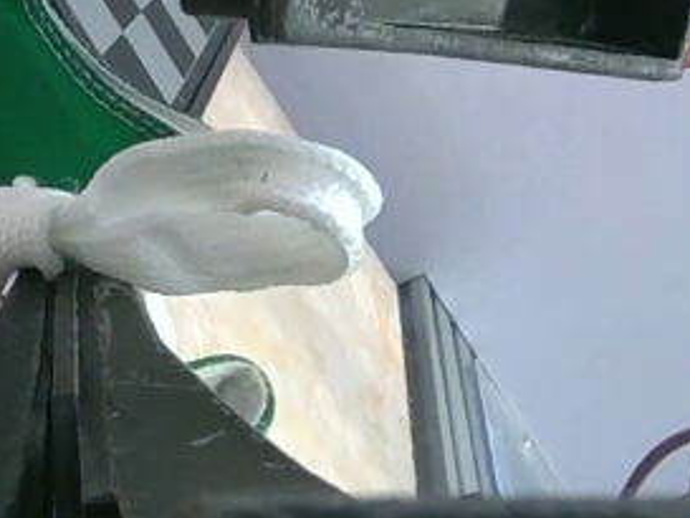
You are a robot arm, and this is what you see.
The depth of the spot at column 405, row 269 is 0.83 m.
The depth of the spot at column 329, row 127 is 0.77 m.
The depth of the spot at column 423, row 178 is 0.79 m.
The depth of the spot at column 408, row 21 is 0.17 m.
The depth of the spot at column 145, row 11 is 0.47 m.
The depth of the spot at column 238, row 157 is 0.12 m.
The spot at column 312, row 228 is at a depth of 0.12 m.
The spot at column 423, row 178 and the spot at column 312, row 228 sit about 0.67 m from each other.
